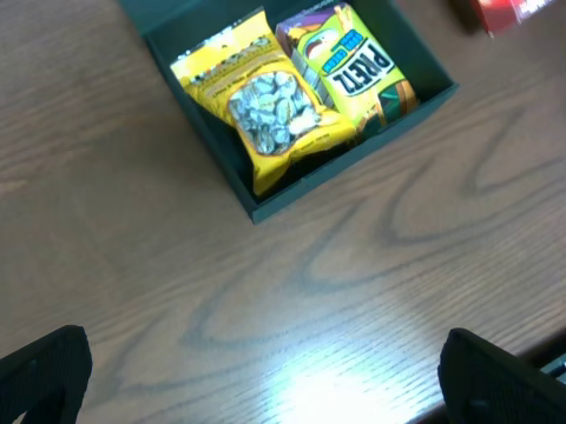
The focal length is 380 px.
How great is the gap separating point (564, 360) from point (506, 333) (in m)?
0.046

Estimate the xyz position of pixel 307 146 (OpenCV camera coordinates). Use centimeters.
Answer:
(2.1, -5.9, 34.7)

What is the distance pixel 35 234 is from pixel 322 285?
0.283 metres

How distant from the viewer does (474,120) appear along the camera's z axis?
1.313ft

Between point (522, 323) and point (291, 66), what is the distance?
326 mm

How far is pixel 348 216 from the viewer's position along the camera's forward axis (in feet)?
1.240

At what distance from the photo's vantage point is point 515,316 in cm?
37.1

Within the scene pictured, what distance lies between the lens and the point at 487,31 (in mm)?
396

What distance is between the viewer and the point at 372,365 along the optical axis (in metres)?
0.357

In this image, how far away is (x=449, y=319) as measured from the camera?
367 mm

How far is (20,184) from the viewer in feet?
1.205

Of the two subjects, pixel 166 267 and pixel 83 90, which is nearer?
pixel 166 267

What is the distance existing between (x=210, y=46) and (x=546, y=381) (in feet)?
1.255

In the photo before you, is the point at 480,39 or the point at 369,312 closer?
the point at 369,312

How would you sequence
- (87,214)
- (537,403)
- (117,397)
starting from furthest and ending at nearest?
(87,214), (117,397), (537,403)

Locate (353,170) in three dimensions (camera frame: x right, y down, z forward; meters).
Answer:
(0.069, -0.042, 0.385)

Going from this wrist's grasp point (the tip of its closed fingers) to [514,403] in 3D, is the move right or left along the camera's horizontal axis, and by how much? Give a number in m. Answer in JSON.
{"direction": "right", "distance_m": 0.048}

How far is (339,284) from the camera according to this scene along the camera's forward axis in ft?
1.204

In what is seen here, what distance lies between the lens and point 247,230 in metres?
0.371

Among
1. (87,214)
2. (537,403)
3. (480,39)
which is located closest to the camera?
(537,403)

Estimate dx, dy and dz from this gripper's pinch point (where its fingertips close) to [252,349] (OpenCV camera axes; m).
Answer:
(-0.022, 0.094, 0.259)

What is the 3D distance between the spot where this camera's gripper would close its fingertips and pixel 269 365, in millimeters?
279

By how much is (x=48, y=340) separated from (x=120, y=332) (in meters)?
0.303

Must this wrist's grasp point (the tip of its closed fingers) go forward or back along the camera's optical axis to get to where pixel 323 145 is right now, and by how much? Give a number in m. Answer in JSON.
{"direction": "forward", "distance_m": 0.255}

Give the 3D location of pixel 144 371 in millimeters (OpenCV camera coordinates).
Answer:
(-129, 148, 346)

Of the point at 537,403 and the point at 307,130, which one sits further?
the point at 307,130

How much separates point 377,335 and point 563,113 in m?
0.297
